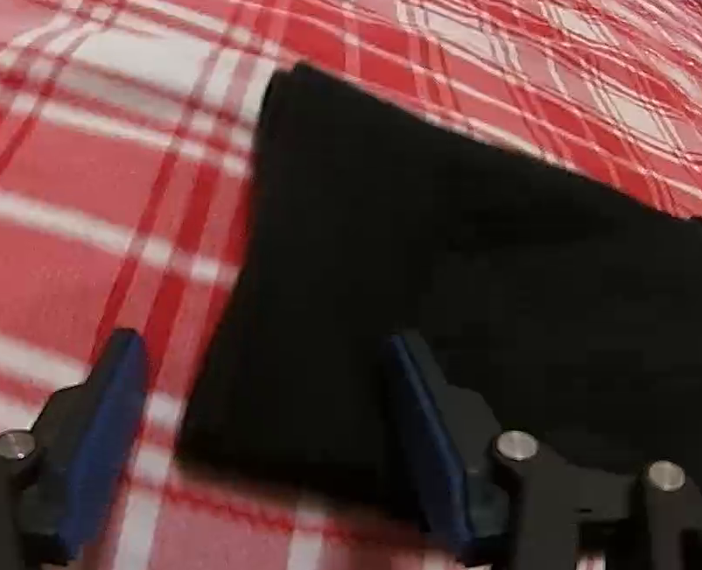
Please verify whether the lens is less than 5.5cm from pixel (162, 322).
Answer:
No
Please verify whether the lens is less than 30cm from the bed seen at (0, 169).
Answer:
Yes
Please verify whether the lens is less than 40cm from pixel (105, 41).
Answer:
Yes
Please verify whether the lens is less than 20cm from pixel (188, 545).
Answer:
Yes
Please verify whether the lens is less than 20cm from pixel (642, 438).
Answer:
Yes
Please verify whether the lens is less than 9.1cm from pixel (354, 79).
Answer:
No
